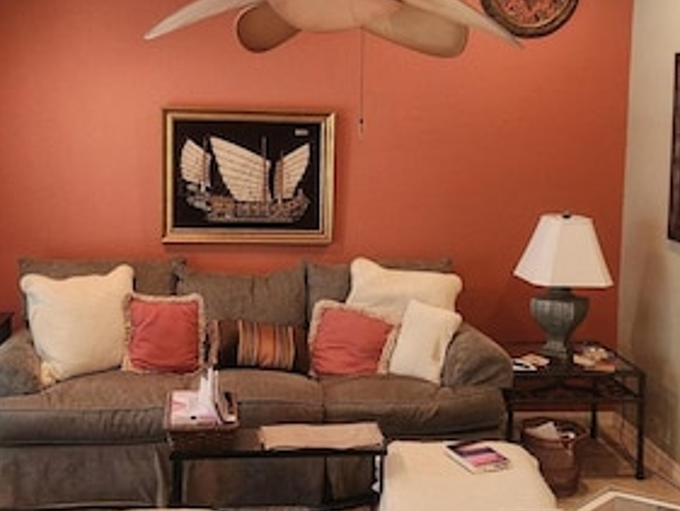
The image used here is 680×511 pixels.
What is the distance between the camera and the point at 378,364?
4.51 m

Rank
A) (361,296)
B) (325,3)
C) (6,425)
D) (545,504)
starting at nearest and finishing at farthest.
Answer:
(325,3) → (545,504) → (6,425) → (361,296)

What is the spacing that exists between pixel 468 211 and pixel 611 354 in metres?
1.03

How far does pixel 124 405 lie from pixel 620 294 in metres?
2.72

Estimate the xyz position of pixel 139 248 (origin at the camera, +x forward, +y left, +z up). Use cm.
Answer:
(506, 104, 4)

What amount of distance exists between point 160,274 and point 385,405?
139cm

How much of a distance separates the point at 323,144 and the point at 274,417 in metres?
1.57

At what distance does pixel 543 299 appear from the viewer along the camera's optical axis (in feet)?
15.6

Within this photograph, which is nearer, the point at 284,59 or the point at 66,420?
the point at 66,420

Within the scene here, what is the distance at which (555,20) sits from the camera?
5.01 meters

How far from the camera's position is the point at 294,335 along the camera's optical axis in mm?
4615

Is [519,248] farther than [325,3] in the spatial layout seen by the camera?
Yes

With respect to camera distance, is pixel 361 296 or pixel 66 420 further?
pixel 361 296

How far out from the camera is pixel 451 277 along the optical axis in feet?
15.8

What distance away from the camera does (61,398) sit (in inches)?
159

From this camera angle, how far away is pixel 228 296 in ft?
15.7

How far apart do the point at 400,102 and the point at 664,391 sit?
1.93 metres

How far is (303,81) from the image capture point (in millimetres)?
5002

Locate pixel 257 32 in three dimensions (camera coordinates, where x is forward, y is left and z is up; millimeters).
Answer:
(2370, 201, 545)

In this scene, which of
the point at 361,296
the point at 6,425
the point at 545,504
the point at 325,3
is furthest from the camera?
the point at 361,296

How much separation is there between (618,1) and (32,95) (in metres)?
3.04

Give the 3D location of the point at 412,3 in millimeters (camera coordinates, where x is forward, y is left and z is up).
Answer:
(2047, -154, 533)

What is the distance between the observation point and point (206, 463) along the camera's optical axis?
4.11 m
